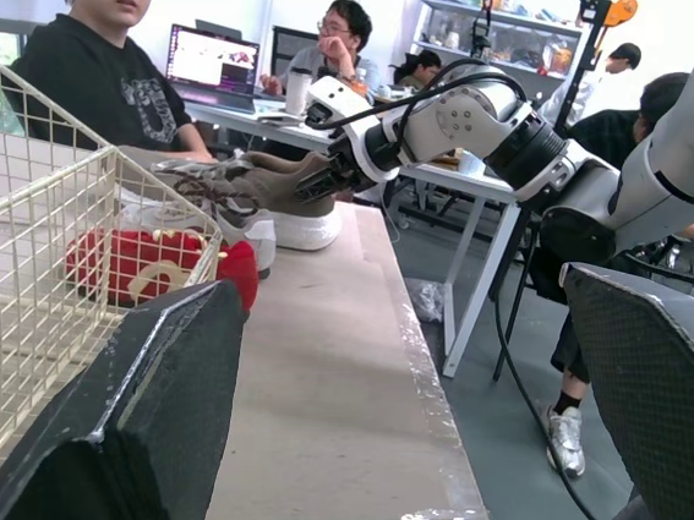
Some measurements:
Q1. Find the distance between the spot at pixel (277, 164) and the camera.
A1. 50.2 centimetres

Q2. So how far away from us is the spot at pixel (333, 496) in this picture?
A2. 26.9 centimetres

Q3. Could you estimate how far the spot at pixel (632, 344) is from the camera?
A3. 7.6 centimetres

Q4. For this image, determine the depth of the spot at pixel (447, 74).
A4. 39.9 centimetres

Q5. Give the depth of the spot at pixel (671, 208) relative to the camera.
A5. 33.5 centimetres

